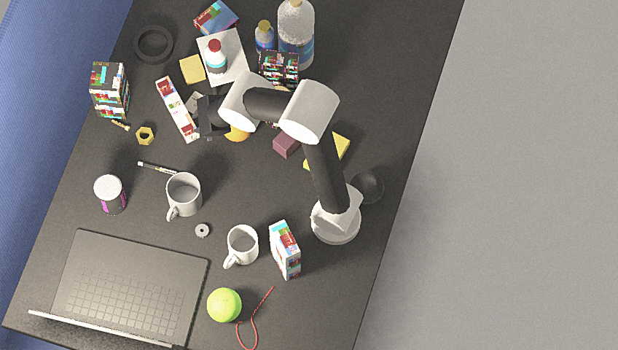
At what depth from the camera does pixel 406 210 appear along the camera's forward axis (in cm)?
437.3

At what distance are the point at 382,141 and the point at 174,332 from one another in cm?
69.6

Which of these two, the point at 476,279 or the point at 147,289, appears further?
the point at 476,279

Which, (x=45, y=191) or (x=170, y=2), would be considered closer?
(x=170, y=2)

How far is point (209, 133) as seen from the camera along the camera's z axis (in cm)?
327.2

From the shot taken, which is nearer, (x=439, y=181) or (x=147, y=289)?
(x=147, y=289)

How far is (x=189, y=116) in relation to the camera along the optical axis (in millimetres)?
3574

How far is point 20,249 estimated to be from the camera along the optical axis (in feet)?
13.43

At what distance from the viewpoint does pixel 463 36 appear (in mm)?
4575

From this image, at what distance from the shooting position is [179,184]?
3.54 meters

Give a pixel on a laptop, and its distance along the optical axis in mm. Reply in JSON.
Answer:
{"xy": [128, 289], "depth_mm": 3453}

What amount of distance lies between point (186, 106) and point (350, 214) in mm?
531

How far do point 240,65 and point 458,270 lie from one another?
3.598 feet

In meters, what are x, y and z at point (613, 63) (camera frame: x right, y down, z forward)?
(0.951, -0.346, 4.545)

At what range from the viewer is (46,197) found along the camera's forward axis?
4.20m

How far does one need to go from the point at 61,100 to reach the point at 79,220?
2.082ft

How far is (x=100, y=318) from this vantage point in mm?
3427

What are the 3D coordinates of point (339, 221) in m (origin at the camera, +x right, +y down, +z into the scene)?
(0.072, 0.107, 3.378)
